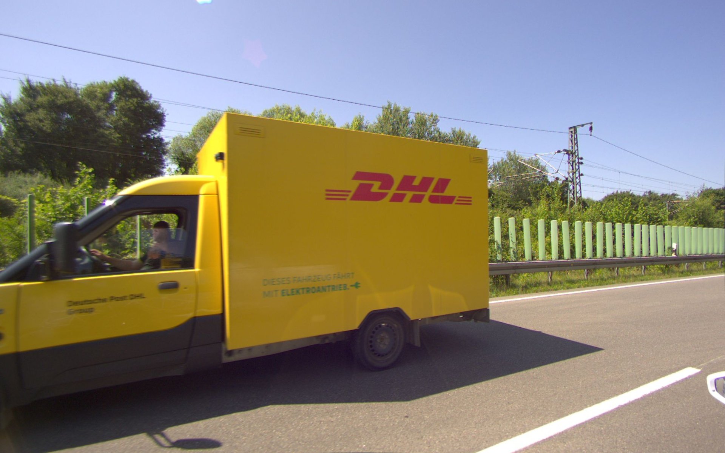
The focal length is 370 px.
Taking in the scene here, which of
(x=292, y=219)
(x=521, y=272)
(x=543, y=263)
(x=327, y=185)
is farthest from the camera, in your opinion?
(x=543, y=263)

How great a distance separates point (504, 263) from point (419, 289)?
4.76ft

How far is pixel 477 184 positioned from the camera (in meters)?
4.69

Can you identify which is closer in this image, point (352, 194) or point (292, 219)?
point (352, 194)

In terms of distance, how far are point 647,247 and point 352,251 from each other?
53.6 feet

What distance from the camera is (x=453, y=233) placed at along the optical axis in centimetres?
450

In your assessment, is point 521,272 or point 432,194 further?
point 521,272

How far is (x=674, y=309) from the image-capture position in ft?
24.1

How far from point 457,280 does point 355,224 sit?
1.57 m

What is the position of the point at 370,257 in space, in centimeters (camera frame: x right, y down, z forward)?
(5, 29, 390)

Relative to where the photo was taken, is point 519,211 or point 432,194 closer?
point 432,194

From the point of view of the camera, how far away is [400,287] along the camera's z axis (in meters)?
4.07

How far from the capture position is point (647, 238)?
49.9ft

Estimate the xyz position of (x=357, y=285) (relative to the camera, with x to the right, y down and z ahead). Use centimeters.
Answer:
(-8, 56, 383)

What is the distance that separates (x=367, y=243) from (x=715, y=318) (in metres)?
6.91

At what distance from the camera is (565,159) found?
28682mm

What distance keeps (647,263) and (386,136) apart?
16611mm

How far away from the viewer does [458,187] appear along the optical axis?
14.9ft

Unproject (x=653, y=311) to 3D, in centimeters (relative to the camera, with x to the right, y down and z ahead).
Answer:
(553, 151, 713)

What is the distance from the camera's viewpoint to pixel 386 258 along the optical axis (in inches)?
158

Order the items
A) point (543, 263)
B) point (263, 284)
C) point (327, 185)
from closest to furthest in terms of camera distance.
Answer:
point (263, 284) < point (327, 185) < point (543, 263)

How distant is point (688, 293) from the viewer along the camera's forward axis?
372 inches

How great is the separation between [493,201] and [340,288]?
243 centimetres
